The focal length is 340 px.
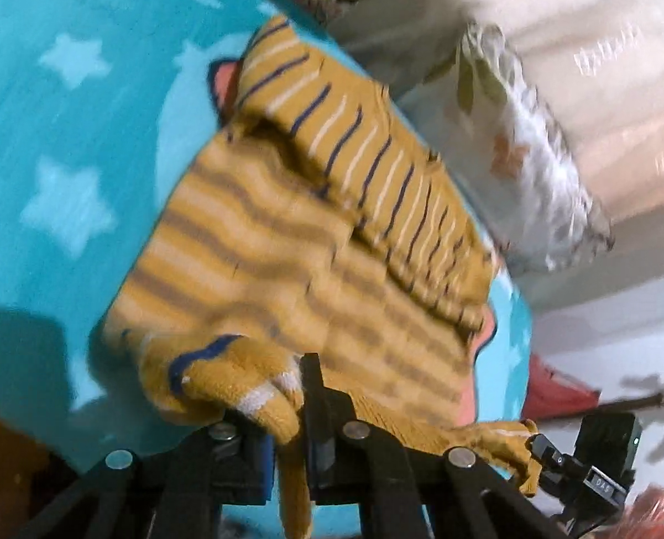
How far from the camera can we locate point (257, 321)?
197 millimetres

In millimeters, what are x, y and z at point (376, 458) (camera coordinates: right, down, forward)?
(11, 42, 68)

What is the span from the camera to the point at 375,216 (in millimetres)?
297

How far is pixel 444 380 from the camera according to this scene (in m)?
0.36

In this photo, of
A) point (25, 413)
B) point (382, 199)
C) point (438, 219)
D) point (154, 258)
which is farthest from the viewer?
point (438, 219)

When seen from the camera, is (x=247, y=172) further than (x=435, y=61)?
No

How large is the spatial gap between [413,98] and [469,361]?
1.246ft

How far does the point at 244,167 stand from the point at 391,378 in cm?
21.5

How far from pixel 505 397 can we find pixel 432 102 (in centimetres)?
50.1

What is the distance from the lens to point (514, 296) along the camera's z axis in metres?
0.66

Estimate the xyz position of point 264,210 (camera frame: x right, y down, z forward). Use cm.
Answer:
(-4.7, -4.2, 23.3)

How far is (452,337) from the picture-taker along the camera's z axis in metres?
0.39

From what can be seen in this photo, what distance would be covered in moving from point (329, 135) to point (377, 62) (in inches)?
11.31

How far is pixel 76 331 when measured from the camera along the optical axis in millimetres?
136

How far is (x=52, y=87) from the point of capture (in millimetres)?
138

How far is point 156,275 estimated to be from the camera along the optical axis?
0.17m

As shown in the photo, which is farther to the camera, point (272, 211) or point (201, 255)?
point (272, 211)

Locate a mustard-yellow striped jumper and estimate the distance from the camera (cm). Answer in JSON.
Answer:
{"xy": [294, 246], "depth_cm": 23.6}
